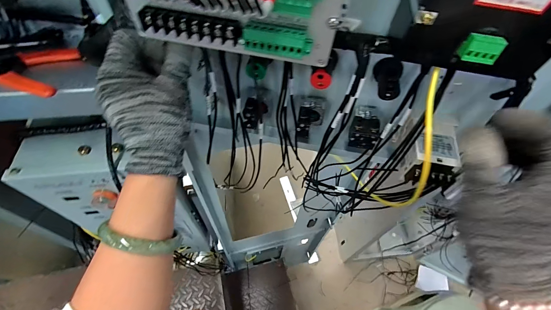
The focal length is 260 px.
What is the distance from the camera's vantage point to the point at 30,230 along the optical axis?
115.0 cm

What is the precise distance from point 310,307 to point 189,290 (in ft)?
3.094

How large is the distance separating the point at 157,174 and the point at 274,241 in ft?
3.253

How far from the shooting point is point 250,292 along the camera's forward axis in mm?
1202

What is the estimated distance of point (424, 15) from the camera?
17.6 centimetres

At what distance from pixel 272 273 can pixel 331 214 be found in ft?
1.387

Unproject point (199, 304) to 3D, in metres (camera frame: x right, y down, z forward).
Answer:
(-0.265, 0.516, 0.916)

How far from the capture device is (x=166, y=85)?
22.5 centimetres

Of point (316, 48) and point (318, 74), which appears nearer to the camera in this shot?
point (316, 48)

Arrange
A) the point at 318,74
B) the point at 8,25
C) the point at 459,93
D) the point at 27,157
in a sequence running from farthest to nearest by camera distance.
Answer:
the point at 27,157 > the point at 8,25 > the point at 459,93 > the point at 318,74

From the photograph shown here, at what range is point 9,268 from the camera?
45.46 inches

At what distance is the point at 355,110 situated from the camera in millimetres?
317

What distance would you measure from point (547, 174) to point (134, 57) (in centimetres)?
31.2

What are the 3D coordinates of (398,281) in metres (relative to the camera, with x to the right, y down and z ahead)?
(0.762, 0.782, 1.637)

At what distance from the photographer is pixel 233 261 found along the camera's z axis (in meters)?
1.310

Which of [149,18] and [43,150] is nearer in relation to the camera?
[149,18]

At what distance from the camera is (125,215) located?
0.231 m

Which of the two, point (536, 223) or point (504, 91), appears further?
point (504, 91)

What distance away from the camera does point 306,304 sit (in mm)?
1596

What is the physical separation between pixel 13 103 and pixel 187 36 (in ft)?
1.509

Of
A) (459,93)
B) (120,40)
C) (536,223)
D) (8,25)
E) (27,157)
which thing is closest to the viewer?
(536,223)

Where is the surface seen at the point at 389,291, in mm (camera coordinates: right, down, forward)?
(711, 853, 1654)

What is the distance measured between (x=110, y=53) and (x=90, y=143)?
39.4 cm
